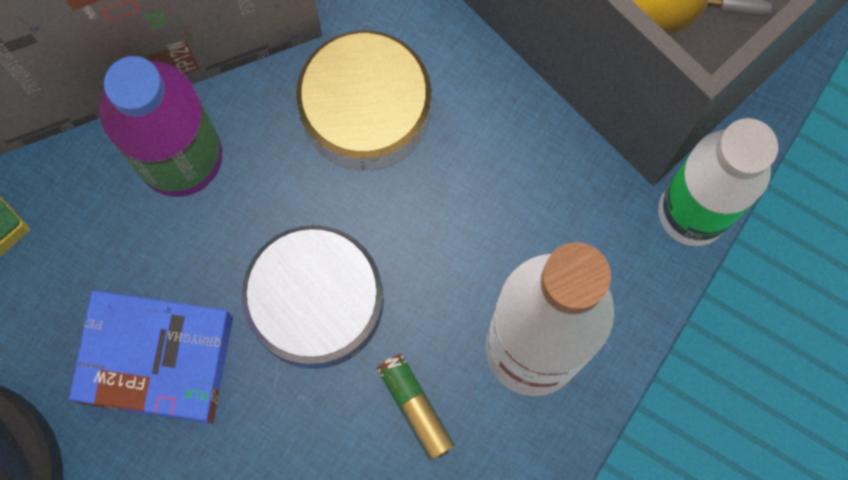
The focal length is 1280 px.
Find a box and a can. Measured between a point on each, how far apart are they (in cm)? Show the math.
Box: pixel (151, 357), depth: about 76.6 cm
Can: pixel (364, 100), depth: about 79.5 cm
Gap in the image plane: about 20.2 cm
Depth gap = 79.5 - 76.6 = 2.9 cm
Distance = sqrt(gap in the image plane^2 + depth gap^2) = sqrt(20.2^2 + 2.9^2) = 20.4 cm
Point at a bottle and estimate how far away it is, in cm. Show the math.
Location: (718, 182)
Edges: (691, 153), (746, 208)
Span in pixels = sqrt((746 - 691)^2 + (208 - 153)^2) = 78 px
Real span: about 4.3 cm
Depth = focal length * real span / span in pixels = 1280 * 4.3 / 78 = 70.6 cm
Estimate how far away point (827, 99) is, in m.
1.640
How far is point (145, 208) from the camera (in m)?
0.816
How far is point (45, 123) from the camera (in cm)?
80.3
